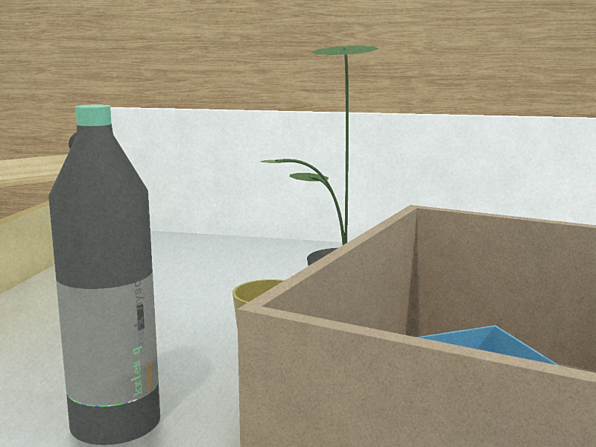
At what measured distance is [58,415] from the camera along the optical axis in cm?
70.7

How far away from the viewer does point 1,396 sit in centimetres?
74.5

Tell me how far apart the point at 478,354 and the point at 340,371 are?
0.100 meters

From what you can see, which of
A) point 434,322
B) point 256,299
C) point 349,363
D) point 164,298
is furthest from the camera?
point 164,298

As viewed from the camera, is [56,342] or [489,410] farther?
[56,342]

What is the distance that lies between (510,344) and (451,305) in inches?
6.26

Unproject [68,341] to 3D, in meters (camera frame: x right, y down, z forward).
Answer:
(-0.211, 0.108, 0.640)

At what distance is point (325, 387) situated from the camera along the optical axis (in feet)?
1.665

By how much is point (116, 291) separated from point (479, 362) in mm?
330

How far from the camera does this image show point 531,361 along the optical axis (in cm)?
44.3

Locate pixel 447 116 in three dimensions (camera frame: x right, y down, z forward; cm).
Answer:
(26.2, -18.8, 122.6)

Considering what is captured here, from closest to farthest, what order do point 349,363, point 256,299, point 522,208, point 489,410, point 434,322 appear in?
point 489,410 → point 349,363 → point 256,299 → point 434,322 → point 522,208

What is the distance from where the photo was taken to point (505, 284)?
82.5 cm

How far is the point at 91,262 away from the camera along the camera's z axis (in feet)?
2.002

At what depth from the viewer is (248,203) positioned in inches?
52.97

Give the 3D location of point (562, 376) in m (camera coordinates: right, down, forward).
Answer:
(0.161, 0.093, 0.424)

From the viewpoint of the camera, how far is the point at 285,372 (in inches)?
20.54

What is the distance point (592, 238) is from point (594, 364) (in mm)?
148

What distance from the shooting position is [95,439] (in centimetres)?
65.4

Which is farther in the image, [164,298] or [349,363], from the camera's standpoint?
[164,298]

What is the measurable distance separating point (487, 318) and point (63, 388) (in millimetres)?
496

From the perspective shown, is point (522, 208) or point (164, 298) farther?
point (522, 208)

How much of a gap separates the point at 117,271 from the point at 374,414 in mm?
265
